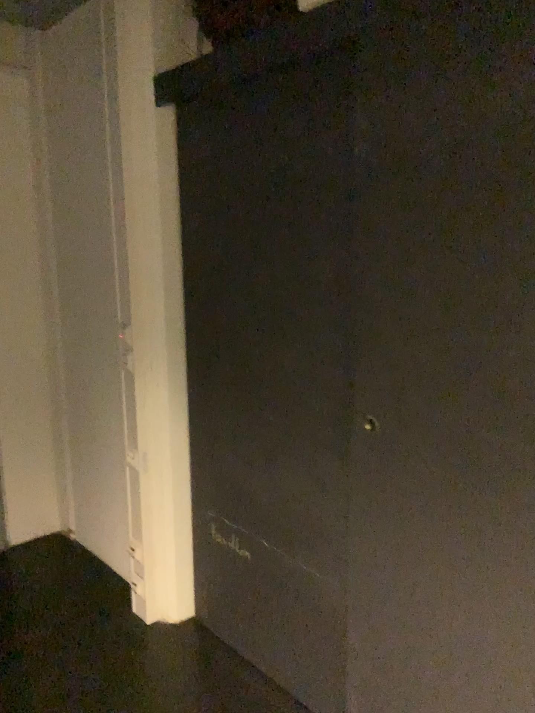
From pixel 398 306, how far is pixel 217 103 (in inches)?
38.9

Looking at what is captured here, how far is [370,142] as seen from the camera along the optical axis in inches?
58.1

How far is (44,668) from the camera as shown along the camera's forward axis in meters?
2.21

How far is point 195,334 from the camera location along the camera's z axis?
2.24m

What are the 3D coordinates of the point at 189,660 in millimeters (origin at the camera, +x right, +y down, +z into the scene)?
(-289, 1170, 2244)

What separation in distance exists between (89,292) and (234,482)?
1.17m

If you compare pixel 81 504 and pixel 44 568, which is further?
pixel 81 504

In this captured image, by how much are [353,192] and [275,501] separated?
1.03 meters

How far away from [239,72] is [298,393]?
0.99 meters

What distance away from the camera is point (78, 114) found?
2.62 meters

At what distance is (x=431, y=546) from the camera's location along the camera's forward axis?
147 cm

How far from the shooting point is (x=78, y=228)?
9.04ft

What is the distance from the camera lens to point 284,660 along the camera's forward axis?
205 cm

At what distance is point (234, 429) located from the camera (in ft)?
6.93

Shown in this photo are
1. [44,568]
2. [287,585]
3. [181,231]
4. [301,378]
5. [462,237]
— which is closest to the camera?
[462,237]

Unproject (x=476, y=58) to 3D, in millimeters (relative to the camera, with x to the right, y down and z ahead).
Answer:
(435, -601, 1238)

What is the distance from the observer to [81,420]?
2994 mm

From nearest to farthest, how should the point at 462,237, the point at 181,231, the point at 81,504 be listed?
1. the point at 462,237
2. the point at 181,231
3. the point at 81,504

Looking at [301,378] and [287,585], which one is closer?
[301,378]

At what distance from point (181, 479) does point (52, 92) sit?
186cm

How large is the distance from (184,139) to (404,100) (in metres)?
0.99

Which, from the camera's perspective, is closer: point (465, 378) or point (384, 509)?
point (465, 378)

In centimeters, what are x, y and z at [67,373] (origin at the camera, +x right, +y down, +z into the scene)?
(-101, 12, 302)
